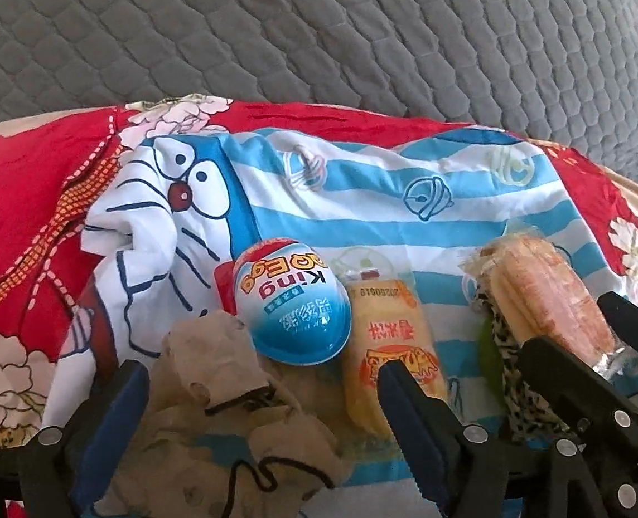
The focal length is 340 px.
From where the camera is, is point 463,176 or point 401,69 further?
point 401,69

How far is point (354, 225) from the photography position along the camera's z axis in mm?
220

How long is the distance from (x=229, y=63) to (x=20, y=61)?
28.6 centimetres

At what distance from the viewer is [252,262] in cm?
13.9

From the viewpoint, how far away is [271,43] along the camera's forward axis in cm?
34.8

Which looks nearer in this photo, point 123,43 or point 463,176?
point 463,176

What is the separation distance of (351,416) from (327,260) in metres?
0.096

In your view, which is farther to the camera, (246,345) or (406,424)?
(246,345)

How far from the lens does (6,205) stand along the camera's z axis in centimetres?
17.7

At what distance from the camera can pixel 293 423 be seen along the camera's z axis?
0.099 meters

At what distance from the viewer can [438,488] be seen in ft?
0.215

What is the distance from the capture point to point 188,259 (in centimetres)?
17.5

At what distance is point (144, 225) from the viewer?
13.8 centimetres

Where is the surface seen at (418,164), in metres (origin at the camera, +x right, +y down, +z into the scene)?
(0.067, -0.062, 0.215)

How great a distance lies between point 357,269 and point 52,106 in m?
0.432

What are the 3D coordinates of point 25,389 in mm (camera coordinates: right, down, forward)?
(-140, 64, 113)

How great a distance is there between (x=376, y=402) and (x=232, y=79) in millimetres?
385

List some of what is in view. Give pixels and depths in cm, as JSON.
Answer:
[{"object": "crumpled beige cloth", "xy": [238, 425], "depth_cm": 9.9}, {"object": "grey quilted headboard", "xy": [300, 13], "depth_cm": 32.8}, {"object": "blue-striped Doraemon cloth", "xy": [372, 219], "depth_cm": 22.3}, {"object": "yellow snack pack", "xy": [392, 347], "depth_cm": 13.8}, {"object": "blue-and-red King Egg toy egg", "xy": [291, 306], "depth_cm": 12.5}]
